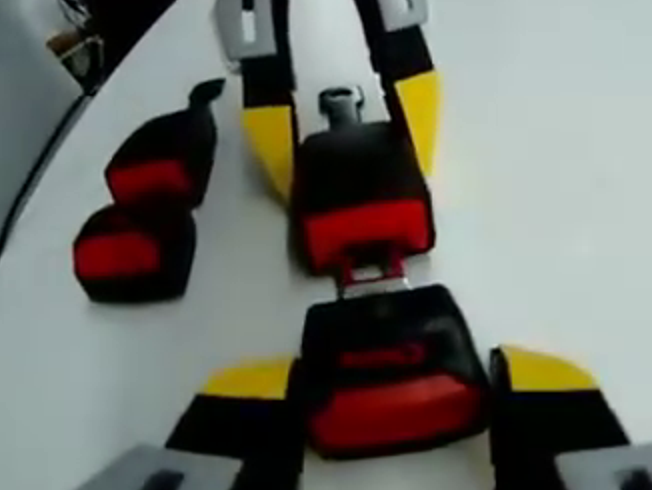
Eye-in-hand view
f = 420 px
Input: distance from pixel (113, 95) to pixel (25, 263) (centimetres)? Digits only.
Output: 21.8
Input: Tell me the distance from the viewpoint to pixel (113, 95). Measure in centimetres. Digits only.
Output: 35.6
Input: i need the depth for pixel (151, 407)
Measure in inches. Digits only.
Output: 5.4
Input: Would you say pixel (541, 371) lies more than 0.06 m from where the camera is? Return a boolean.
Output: true
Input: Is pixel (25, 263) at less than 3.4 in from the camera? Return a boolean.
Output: false
